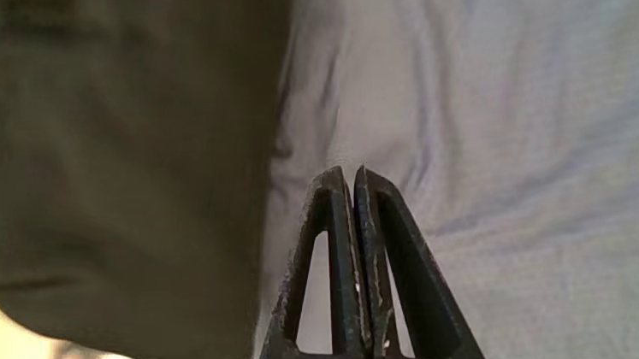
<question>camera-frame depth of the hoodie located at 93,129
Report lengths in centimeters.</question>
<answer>34.0 centimeters.</answer>
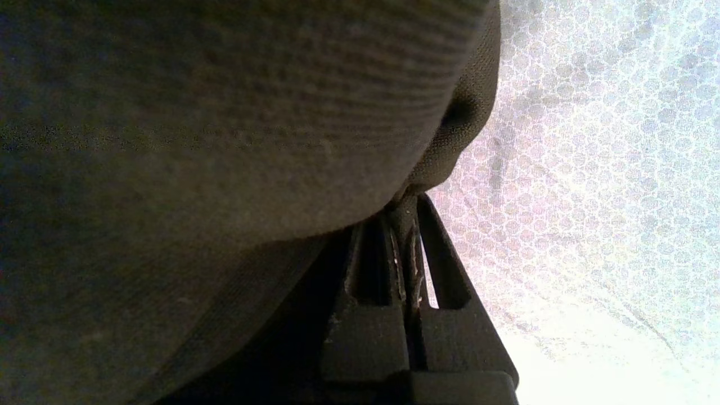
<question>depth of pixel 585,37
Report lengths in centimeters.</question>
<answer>15.3 centimeters.</answer>
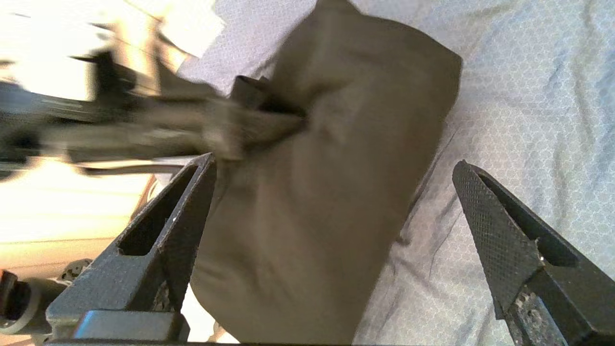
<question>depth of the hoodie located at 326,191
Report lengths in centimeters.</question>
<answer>26.1 centimeters.</answer>
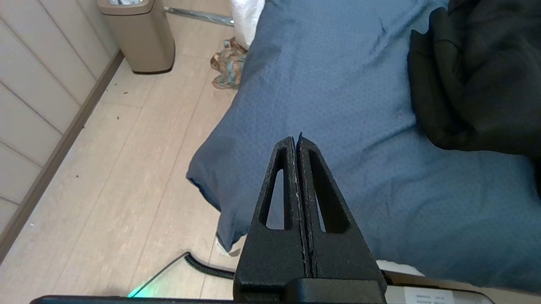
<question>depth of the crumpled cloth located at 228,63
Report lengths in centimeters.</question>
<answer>120.5 centimeters.</answer>
